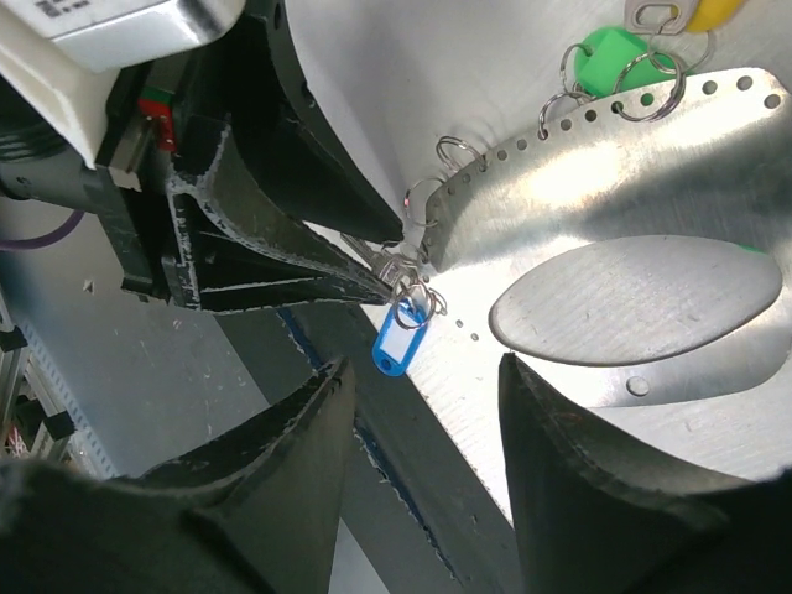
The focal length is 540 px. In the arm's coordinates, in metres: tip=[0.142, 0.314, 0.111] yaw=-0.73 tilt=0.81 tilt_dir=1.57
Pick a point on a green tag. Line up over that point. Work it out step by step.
Green tag: pixel (616, 46)
Where the gripper would land: (557, 286)
Error right in the image ≈ 0.017 m
Error up in the image ≈ 0.090 m
Image right, in the arm's axes = (cos(yaw), sin(yaw)) = (cos(-0.73), sin(-0.73)) = (0.745, -0.667)
Image up, in the arm's axes = (-sin(yaw), cos(yaw)) = (0.667, 0.745)
Move = error right × image right + error up × image up = 0.017 × (0.745, -0.667) + 0.090 × (0.667, 0.745) = (0.073, 0.056) m
Goal = tip + move = (0.142, 0.314) + (0.073, 0.056) = (0.215, 0.370) m
Distance to move = √(0.073² + 0.056²) = 0.092 m
Lined up already (within 0.02 m)? 0.092 ≥ 0.02, so no
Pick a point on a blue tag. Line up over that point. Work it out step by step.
Blue tag: pixel (397, 340)
Where the gripper would land: (557, 286)
Error right in the image ≈ -0.085 m
Error up in the image ≈ -0.043 m
Image right, in the arm's axes = (cos(yaw), sin(yaw)) = (cos(-0.73), sin(-0.73)) = (0.745, -0.667)
Image up, in the arm's axes = (-sin(yaw), cos(yaw)) = (0.667, 0.745)
Move = error right × image right + error up × image up = -0.085 × (0.745, -0.667) + (-0.043) × (0.667, 0.745) = (-0.092, 0.025) m
Goal = tip + move = (0.142, 0.314) + (-0.092, 0.025) = (0.050, 0.339) m
Distance to move = √((-0.092)² + 0.025²) = 0.095 m
Lined up already (within 0.02 m)? 0.095 ≥ 0.02, so no
